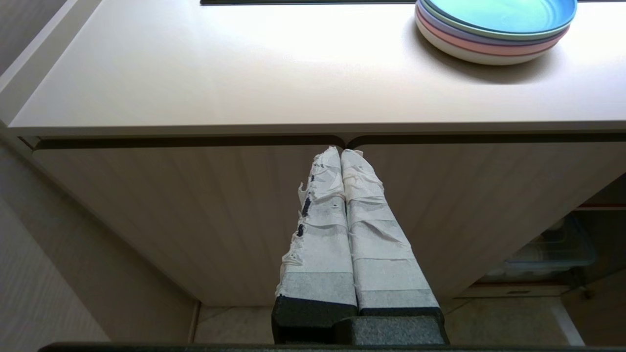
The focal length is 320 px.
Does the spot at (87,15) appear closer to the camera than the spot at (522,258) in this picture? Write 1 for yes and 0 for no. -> 1
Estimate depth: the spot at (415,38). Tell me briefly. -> About 47.1 cm from the camera.
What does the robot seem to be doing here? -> The gripper is held in front of a pale counter or cabinet with its fingers together, but it isn't clear what task it is doing.
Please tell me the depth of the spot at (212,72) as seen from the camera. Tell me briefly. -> Approximately 42.5 cm.
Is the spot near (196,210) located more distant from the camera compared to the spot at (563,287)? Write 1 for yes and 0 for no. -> 0
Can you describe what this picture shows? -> A gripper with two fingers wrapped in worn white tape points toward a pale surface that holds a stack of colourful dishes, with light wood-look panels below it.
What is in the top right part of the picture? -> It is a stack of colourful bowls or plates with a blue one on top.
